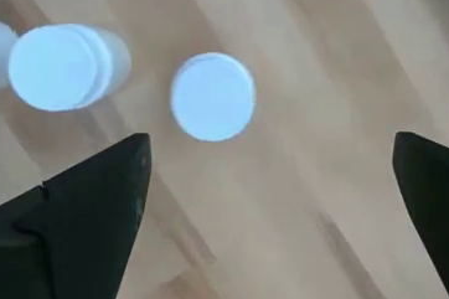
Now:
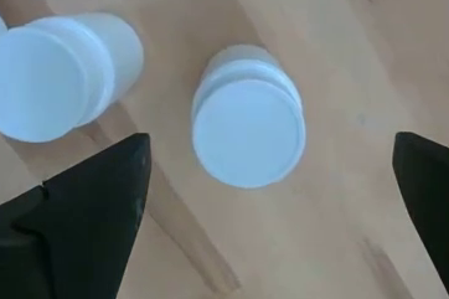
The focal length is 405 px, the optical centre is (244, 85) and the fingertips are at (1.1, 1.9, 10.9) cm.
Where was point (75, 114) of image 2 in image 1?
[82, 92]
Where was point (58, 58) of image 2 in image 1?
[74, 48]
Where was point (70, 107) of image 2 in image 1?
[81, 83]
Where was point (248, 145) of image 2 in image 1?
[214, 107]
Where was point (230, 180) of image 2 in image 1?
[200, 135]
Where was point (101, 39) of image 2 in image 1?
[102, 39]
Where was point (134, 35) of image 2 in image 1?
[123, 44]
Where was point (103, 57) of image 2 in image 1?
[105, 51]
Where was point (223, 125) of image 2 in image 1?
[197, 93]
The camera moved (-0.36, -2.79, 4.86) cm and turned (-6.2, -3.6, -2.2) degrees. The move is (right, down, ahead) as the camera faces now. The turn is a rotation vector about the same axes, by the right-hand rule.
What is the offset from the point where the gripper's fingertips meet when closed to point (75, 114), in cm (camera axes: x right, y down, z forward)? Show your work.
In image 1: (82, 92)
Lens distortion: small
Without the rotation = (82, 92) rotated by (6.2, 3.6, 2.2) degrees = (111, 43)
Parallax in y = 43 - 114 = -71 px
Pixels from centre = 43 - 85 = -42 px
Depth = (focal length × move down - pixels from centre × move ahead) / parallax = (405 × (-2.79) - (-42) × 4.86) / (-71) = (-1129.95 - (-204.12)) / (-71) = -925.83 / (-71) = 13.0 cm
Right of the camera = (x - centre x) × depth / focal length = (75 - 244) × 13.0 / 405 = -5.4 cm
Down from the camera = (y - centre y) × depth / focal length = (114 - 85) × 13.0 / 405 = 0.9 cm
Offset = (right, down, depth) - fingertips = (-5.4, 0.9, 13.0) - (1.1, 1.9, 10.9) = (-6.5, -1.0, 2.1) cm
Between the fingers? no
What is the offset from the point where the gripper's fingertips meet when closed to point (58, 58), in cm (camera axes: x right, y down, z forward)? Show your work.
In image 1: (74, 48)
Lens distortion: small
Without the rotation = (74, 48) rotated by (6.2, 3.6, 2.2) degrees = (103, -1)
Parallax in y = -1 - 58 = -59 px
Pixels from centre = -1 - 85 = -86 px
Depth = (focal length × move down - pixels from centre × move ahead) / parallax = (405 × (-2.79) - (-86) × 4.86) / (-59) = (-1129.95 - (-417.96)) / (-59) = -711.99 / (-59) = 12.1 cm
Right of the camera = (x - centre x) × depth / focal length = (58 - 244) × 12.1 / 405 = -5.6 cm
Down from the camera = (y - centre y) × depth / focal length = (58 - 85) × 12.1 / 405 = -0.8 cm
Offset = (right, down, depth) - fingertips = (-5.6, -0.8, 12.1) - (1.1, 1.9, 10.9) = (-6.7, -2.7, 1.2) cm
Between the fingers? no
